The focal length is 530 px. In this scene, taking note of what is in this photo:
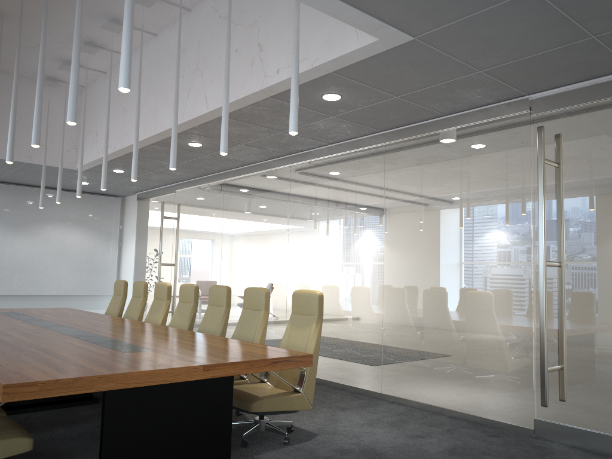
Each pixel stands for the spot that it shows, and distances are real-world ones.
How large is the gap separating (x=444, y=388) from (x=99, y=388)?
4.13m

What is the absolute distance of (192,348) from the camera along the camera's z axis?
4559 mm

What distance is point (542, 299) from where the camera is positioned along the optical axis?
5138mm

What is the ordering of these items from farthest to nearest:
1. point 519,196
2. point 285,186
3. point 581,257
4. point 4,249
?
1. point 4,249
2. point 285,186
3. point 519,196
4. point 581,257

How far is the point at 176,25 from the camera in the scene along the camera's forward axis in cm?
726

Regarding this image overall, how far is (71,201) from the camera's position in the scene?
12.9m

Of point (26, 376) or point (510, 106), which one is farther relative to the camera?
point (510, 106)

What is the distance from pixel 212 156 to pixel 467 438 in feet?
19.2

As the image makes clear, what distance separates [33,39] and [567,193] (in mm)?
7635

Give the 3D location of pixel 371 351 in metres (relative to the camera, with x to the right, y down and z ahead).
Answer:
(0.86, 1.60, 6.99)

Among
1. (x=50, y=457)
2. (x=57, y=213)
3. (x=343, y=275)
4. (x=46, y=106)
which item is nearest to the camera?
(x=50, y=457)

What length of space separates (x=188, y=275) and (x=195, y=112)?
16.3 feet

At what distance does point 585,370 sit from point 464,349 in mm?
1275

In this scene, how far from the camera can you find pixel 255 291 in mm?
6036

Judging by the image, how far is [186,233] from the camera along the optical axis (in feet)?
36.4

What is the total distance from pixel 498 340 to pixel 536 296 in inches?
24.8

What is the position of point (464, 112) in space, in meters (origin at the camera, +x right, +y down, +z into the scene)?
(1.84, -1.36, 6.15)

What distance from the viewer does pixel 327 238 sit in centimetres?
780

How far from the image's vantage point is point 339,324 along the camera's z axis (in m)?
7.47

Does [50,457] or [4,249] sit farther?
[4,249]

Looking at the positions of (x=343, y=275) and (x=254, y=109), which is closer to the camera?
(x=254, y=109)

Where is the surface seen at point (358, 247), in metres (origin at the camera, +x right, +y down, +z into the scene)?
(0.72, 0.25, 7.32)

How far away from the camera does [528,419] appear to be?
17.6 ft
